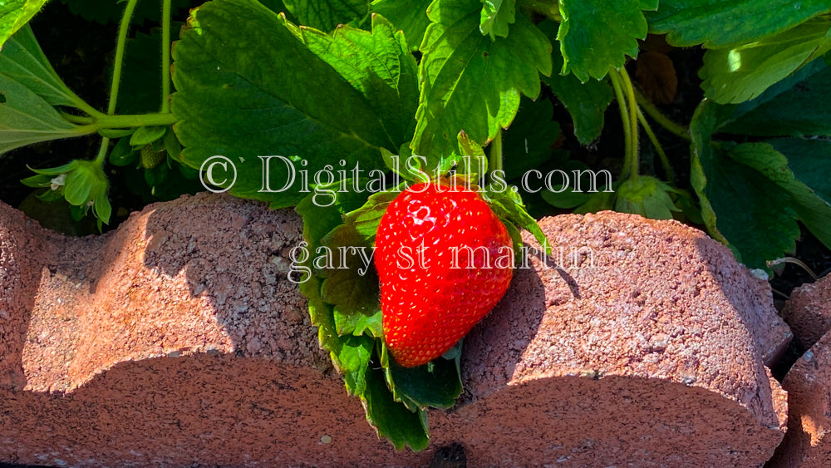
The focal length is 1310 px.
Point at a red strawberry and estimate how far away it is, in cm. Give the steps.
Position in the image: (438, 268)
Opposite edges: (415, 366), (456, 184)
Span in the image = sqrt((456 - 415)^2 + (366 - 184)^2) = 187 px
True span: about 4.1 cm
Depth = focal length * true span / span in the image = 1310 * 4.1 / 187 = 28.7 cm
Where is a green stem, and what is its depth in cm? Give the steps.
Position in the image: (631, 121)
Opposite edges: (624, 68), (636, 182)
Span in the image = sqrt((636 - 624)^2 + (182 - 68)^2) = 115 px
True span: about 3.0 cm
Depth = focal length * true span / span in the image = 1310 * 3.0 / 115 = 34.2 cm
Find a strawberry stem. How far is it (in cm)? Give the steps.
Position in the image: (495, 155)
Opposite edges: (491, 181), (500, 128)
Span in the image = sqrt((500 - 491)^2 + (181 - 128)^2) = 54 px
True span: about 1.3 cm
Depth = focal length * true span / span in the image = 1310 * 1.3 / 54 = 31.5 cm
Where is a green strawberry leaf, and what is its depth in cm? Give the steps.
Position in the image: (320, 310)
Opposite edges: (303, 199), (353, 393)
Span in the image = sqrt((353 - 303)^2 + (393 - 199)^2) = 200 px
True span: about 4.5 cm
Depth = focal length * true span / span in the image = 1310 * 4.5 / 200 = 29.5 cm
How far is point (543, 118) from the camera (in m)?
0.376
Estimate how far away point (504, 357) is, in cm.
30.3
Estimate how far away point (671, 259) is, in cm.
31.0
